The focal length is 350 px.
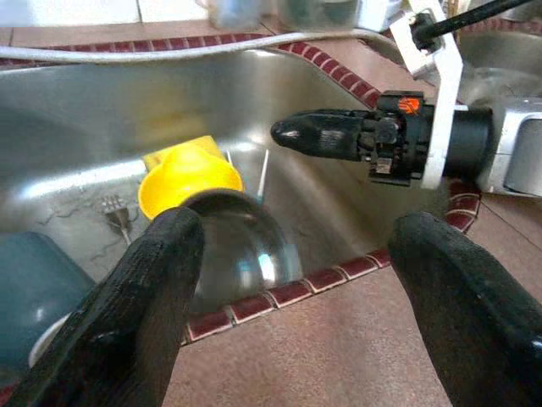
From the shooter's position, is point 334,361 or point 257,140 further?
point 257,140

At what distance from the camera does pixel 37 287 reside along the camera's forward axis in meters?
0.251

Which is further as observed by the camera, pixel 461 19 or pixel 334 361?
pixel 461 19

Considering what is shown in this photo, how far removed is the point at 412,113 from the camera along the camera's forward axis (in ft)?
0.689

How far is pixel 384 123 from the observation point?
8.25 inches

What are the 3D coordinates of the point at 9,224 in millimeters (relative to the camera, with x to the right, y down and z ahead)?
(-278, 25, 353)

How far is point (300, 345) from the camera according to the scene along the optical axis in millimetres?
143

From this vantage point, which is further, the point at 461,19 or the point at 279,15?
the point at 279,15

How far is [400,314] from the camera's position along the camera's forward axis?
15.8 centimetres

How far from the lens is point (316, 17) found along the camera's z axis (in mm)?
398

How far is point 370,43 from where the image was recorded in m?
0.456

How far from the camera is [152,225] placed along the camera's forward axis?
0.294 feet

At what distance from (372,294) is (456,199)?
113mm

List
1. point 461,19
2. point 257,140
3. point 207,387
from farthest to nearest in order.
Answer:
1. point 257,140
2. point 461,19
3. point 207,387

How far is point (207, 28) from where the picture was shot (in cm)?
42.3

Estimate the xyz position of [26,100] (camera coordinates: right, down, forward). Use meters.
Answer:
(-0.250, -0.101, 0.340)

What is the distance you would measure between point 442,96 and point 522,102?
0.046 m

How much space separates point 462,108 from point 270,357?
0.189 m

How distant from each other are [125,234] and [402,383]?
1.070ft

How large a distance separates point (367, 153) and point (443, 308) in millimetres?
164

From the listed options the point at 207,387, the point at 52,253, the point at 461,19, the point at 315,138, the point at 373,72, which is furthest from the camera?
the point at 373,72

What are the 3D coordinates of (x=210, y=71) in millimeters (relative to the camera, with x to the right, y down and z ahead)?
(-76, -154, 403)

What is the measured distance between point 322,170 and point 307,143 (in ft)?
0.589
